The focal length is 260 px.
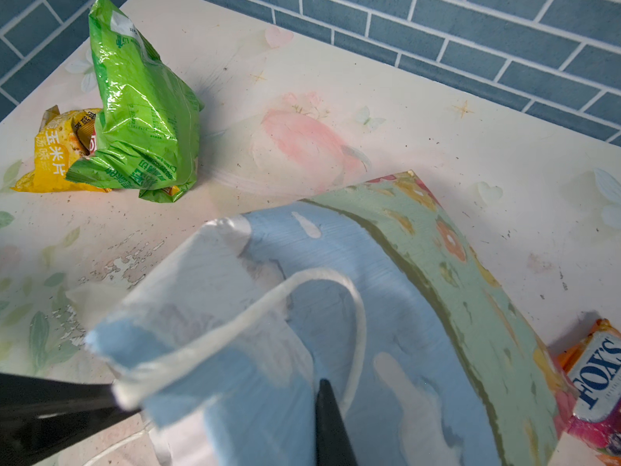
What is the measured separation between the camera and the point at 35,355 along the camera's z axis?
0.979 feet

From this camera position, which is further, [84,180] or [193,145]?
[193,145]

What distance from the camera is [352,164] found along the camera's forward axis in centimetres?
38.5

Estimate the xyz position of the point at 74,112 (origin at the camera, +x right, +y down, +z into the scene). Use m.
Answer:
(-0.315, -0.150, 0.352)

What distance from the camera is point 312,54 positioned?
463 mm

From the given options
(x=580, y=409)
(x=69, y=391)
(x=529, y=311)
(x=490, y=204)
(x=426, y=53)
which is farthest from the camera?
(x=426, y=53)

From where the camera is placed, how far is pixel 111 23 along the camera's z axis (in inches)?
10.46

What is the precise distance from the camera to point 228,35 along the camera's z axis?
48.4 centimetres

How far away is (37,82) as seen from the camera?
0.488 metres

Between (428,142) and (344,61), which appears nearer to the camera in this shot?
(428,142)

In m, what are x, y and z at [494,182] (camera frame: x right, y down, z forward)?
(0.258, -0.065, 0.372)

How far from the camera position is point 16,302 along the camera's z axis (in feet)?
1.053

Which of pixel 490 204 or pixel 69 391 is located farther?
pixel 490 204

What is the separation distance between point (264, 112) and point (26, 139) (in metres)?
0.373

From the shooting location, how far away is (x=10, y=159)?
39.7 centimetres

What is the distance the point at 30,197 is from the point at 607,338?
0.733 meters

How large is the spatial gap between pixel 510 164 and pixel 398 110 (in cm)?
17.7

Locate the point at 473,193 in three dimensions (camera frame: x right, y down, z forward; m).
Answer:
(0.226, -0.051, 0.367)

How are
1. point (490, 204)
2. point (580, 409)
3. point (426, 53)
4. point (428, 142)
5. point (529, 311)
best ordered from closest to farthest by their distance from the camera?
1. point (580, 409)
2. point (529, 311)
3. point (490, 204)
4. point (428, 142)
5. point (426, 53)

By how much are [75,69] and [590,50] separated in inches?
30.48

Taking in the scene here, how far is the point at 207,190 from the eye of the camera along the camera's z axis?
1.221ft

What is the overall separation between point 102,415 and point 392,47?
0.555 m

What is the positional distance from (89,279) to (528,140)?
2.081 feet
